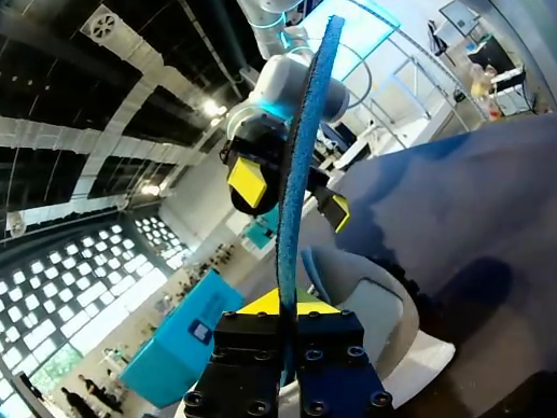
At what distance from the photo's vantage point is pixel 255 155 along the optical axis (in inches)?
9.94

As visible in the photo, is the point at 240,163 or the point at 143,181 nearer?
the point at 240,163

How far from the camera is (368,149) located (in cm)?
357.9

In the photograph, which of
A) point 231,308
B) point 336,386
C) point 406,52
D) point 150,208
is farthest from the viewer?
point 150,208

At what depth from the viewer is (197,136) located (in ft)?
23.568

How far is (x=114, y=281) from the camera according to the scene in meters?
5.429

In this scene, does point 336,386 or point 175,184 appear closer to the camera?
point 336,386

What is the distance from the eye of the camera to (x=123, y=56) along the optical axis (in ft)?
9.350

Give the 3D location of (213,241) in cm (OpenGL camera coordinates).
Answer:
(-212.7, -108.4, -724.8)

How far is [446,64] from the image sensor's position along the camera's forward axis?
1715mm

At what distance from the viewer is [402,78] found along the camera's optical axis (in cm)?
246.0

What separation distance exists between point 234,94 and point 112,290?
7.307 metres

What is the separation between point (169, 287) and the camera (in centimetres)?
663.1

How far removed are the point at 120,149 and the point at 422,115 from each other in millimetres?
6518

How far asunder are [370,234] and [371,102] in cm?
409.4

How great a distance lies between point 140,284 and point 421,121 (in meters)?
8.194

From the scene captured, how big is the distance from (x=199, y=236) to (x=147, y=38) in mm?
6294

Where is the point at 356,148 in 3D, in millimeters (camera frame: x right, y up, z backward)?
(1305, 1026, -3599)

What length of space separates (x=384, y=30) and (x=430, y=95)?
1616 mm

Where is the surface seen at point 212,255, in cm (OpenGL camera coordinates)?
(-216.4, -154.3, -718.6)

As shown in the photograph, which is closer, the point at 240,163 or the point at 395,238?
the point at 240,163

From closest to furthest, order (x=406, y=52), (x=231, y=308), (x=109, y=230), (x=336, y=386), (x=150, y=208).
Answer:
(x=336, y=386) → (x=231, y=308) → (x=406, y=52) → (x=109, y=230) → (x=150, y=208)

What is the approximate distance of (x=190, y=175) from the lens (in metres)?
7.393
